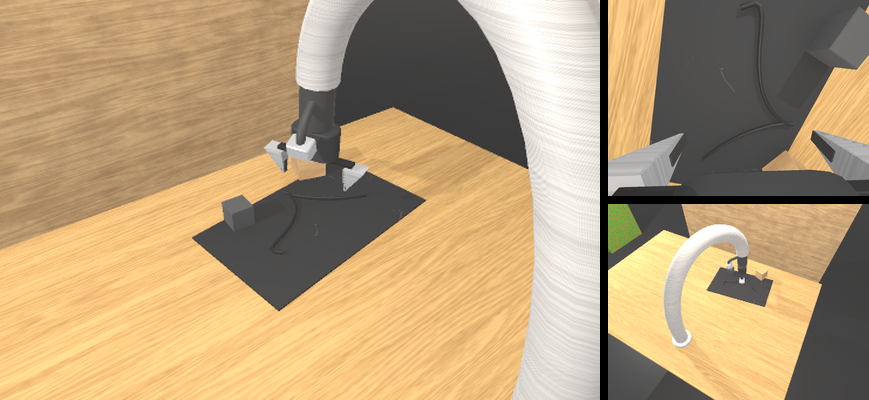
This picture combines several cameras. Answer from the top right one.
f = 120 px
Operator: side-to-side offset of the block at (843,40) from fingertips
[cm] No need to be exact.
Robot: Right: 9 cm
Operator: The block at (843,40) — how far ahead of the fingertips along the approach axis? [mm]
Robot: 35 mm
